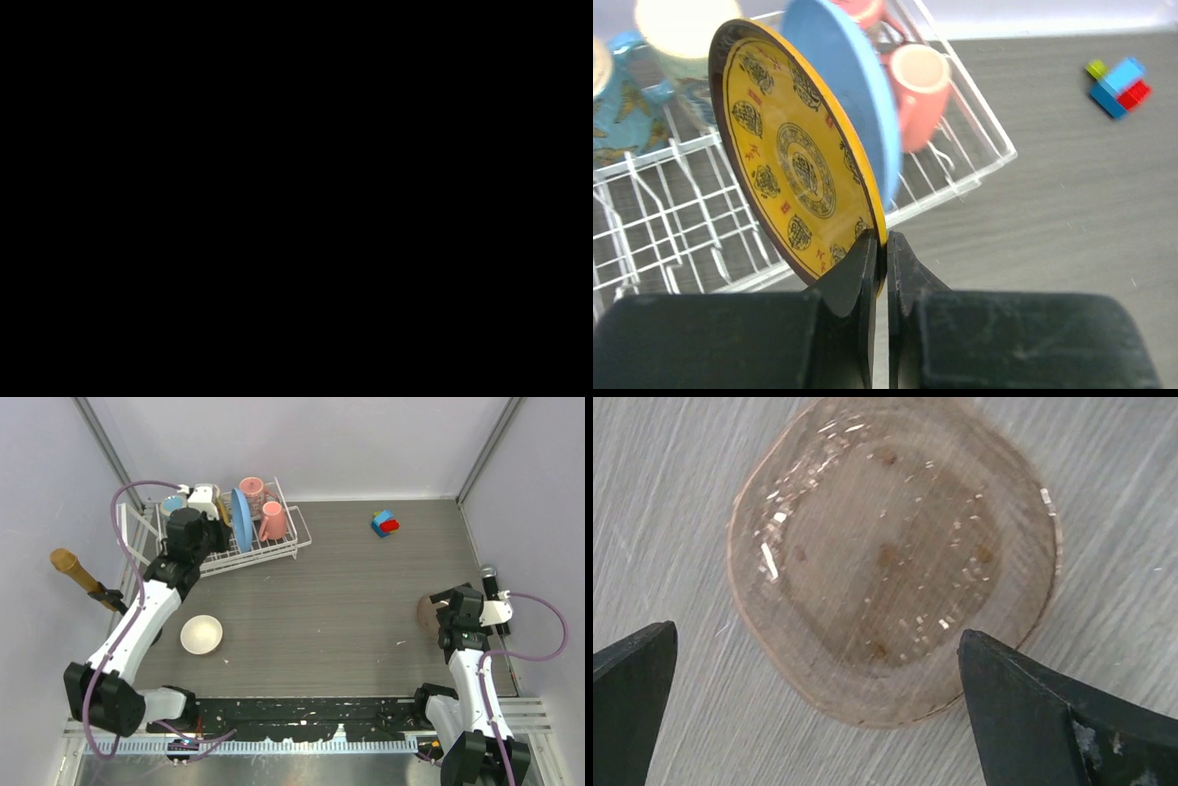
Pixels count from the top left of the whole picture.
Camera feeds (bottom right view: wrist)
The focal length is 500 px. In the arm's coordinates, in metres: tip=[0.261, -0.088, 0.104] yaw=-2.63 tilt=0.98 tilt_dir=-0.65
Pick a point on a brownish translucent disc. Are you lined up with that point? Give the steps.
Brownish translucent disc: at (893, 547)
Going straight down, the gripper lands at: (918, 617)
Offset right in the picture ~ -0.011 m
Offset up in the picture ~ 0.031 m
Picture right, in the arm's axes = (cos(yaw), sin(yaw)) = (cos(-2.63), sin(-2.63)) = (-0.872, -0.490)
Picture up, in the arm's axes = (-sin(yaw), cos(yaw)) = (0.490, -0.872)
Move = offset right * picture right + offset up * picture up = -0.011 * (-0.872, -0.490) + 0.031 * (0.490, -0.872) = (0.025, -0.022) m
Goal = tip + move = (0.261, -0.088) + (0.025, -0.022) = (0.286, -0.110) m
Length of the move = sqrt(0.025**2 + (-0.022)**2) = 0.033 m
Lined up (within 0.02 m)? 0.033 >= 0.02, so no
